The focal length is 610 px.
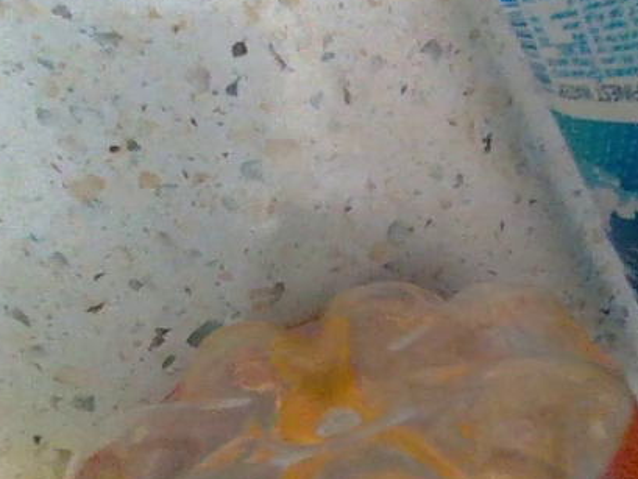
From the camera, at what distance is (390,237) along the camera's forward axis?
98mm

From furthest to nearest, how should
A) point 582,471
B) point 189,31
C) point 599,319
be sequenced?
point 599,319 > point 189,31 > point 582,471

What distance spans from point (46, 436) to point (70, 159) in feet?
0.133

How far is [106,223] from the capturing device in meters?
0.088

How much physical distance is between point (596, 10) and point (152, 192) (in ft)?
0.200

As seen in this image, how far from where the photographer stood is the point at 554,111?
83mm

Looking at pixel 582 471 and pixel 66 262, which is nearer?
pixel 582 471

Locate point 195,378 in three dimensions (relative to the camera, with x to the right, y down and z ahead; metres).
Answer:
(-0.017, 0.019, 0.085)

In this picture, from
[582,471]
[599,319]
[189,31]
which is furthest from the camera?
[599,319]

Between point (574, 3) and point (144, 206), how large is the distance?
0.200 ft

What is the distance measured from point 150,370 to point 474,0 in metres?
0.074

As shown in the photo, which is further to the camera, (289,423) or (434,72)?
(434,72)

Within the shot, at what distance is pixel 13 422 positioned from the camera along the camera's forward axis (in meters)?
0.090

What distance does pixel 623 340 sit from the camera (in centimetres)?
11.3

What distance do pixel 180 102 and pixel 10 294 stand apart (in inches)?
1.38

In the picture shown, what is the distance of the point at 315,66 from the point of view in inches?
3.53

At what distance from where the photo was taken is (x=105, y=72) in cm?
8.4

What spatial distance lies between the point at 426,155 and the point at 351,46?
0.066 ft

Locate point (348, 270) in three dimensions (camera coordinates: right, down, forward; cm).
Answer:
(0.5, 0.5, 9.7)

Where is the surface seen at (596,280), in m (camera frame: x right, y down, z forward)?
(0.051, 0.007, 0.109)

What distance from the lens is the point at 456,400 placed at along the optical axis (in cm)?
6.6

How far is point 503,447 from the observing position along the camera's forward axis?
60 mm

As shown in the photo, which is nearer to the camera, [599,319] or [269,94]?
[269,94]
